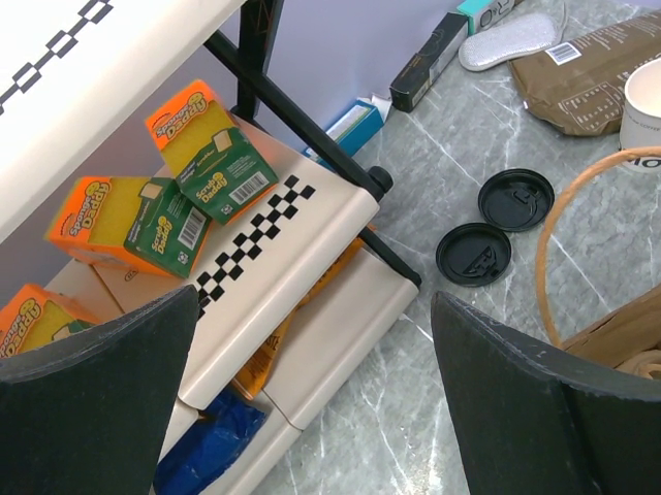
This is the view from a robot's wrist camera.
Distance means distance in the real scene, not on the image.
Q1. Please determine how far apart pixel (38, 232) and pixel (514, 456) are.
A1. Around 545 millimetres.

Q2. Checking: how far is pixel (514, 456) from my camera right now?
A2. Around 82 millimetres.

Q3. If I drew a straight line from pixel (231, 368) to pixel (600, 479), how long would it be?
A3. Around 303 millimetres.

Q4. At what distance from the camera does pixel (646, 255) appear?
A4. Around 455 millimetres.

